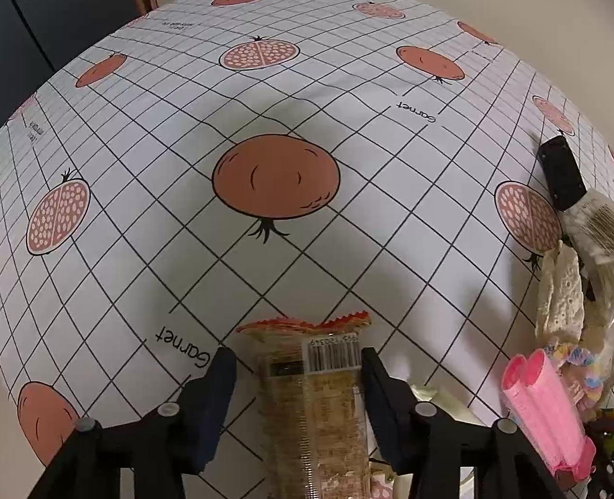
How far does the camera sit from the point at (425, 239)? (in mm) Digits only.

147

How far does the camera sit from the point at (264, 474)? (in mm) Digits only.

100

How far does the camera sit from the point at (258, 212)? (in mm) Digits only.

149

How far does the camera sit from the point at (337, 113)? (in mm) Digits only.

182

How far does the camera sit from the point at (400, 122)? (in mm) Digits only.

182

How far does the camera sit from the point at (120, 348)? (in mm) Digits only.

119

